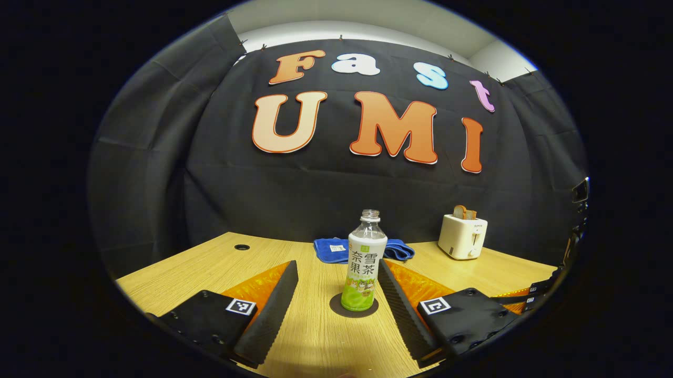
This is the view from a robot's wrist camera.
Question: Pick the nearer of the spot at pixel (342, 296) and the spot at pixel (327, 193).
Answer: spot at pixel (342, 296)

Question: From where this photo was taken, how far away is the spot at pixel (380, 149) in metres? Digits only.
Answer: 0.575

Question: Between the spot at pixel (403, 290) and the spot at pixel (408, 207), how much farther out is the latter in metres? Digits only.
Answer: 0.529

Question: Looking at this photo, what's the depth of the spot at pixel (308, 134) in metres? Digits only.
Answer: 0.579

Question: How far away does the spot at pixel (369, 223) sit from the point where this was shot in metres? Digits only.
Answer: 0.232

